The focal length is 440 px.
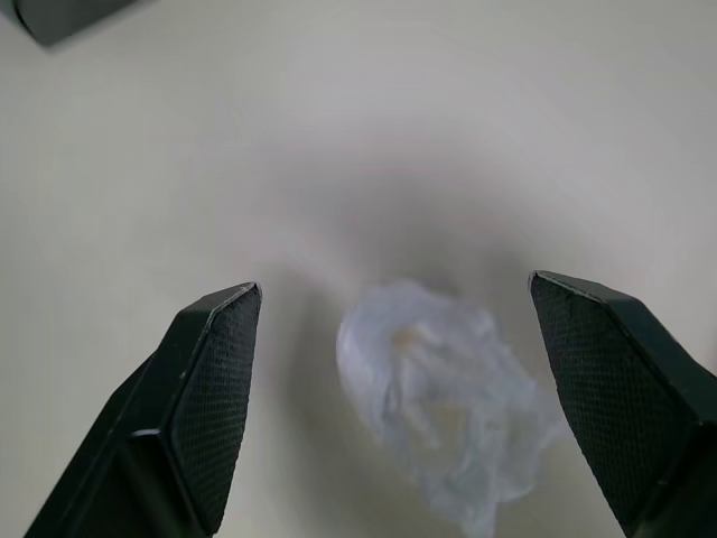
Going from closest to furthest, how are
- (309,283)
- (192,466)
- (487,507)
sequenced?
(192,466) < (487,507) < (309,283)

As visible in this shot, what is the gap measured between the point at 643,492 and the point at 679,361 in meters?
0.02

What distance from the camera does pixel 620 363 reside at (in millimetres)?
67

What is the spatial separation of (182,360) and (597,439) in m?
0.07

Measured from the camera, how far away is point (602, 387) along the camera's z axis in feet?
0.24

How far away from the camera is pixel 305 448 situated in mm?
104

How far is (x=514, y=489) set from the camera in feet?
0.32

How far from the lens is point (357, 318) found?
0.13 meters

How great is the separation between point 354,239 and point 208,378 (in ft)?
0.27

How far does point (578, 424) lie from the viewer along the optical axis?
0.08 m

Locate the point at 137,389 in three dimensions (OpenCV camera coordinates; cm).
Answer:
(-3.0, 1.7, 6.1)

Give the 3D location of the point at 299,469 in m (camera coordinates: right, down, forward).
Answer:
(-0.012, 0.046, 0.100)

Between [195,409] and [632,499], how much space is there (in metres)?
0.07

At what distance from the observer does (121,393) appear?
6.1cm

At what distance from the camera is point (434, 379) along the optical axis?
0.11 meters

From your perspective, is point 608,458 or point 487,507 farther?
point 487,507
